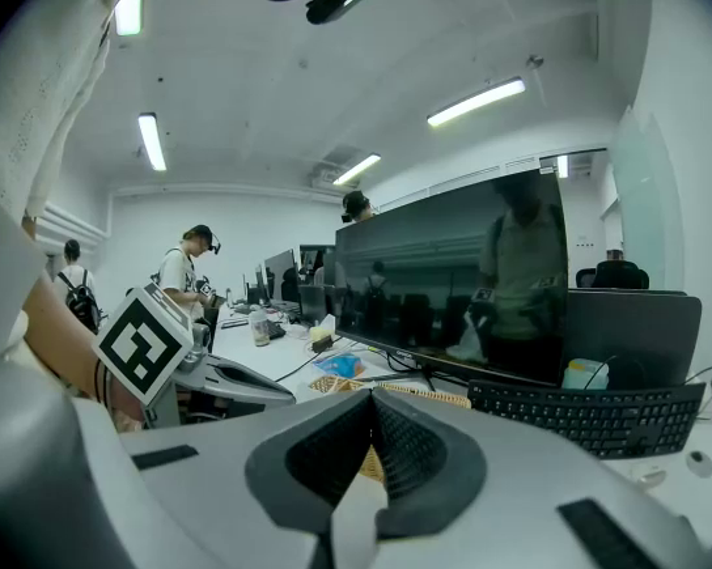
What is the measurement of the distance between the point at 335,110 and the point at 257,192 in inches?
83.26

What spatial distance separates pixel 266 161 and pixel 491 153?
3.850 metres

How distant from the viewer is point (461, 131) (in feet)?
7.469

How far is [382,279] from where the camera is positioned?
0.503 meters

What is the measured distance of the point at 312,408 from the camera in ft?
0.268

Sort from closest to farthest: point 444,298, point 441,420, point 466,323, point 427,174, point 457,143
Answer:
1. point 441,420
2. point 466,323
3. point 444,298
4. point 457,143
5. point 427,174

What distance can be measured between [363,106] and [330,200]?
2220mm

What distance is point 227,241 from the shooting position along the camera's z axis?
3.492 metres

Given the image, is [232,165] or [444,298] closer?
[444,298]

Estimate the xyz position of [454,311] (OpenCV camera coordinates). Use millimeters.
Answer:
(188, 52, 348)

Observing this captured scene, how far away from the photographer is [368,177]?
391.5 centimetres

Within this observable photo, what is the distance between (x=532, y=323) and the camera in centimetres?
23.8

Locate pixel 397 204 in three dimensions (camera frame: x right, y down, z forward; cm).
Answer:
(73.3, -146.5, 342.4)

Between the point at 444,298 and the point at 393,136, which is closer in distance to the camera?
the point at 444,298

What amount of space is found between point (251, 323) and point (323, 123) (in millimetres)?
3226

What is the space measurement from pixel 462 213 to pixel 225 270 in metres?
4.157

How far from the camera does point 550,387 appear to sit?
0.202m

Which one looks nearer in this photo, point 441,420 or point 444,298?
point 441,420

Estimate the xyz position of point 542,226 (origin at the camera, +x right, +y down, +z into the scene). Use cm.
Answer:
(28.4, -9.2, 22.4)

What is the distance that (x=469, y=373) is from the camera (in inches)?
12.47

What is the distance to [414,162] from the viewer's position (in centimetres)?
302.3

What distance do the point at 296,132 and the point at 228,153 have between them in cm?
131.0

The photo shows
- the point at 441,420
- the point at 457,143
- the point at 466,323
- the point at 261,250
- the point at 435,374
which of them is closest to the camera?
the point at 441,420
